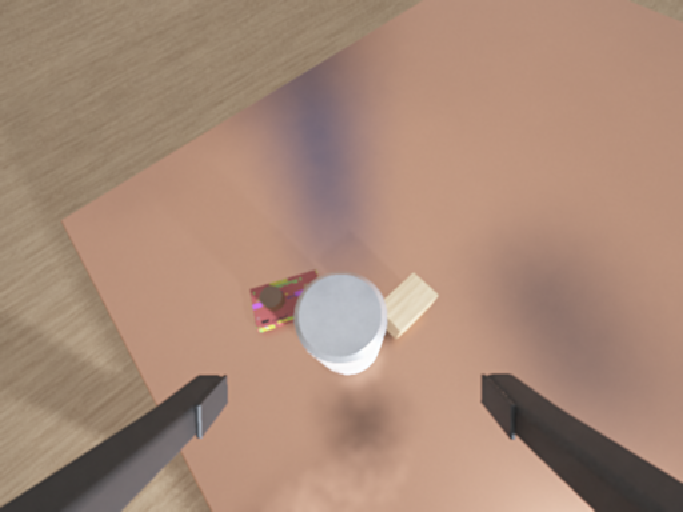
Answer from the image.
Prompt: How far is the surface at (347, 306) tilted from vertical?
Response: 90°

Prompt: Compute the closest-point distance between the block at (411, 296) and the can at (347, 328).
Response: 0.005m

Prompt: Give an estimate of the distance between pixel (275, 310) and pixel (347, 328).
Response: 0.139m

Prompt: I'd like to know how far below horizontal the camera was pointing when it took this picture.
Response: 66°

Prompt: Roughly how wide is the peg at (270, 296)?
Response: 0.024m

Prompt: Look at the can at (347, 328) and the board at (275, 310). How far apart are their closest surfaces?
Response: 0.005m

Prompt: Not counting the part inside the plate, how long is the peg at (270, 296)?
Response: 0.016m

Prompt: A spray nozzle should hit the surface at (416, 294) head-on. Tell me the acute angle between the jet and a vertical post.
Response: 0°

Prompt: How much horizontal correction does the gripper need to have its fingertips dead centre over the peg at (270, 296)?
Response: 0.128m

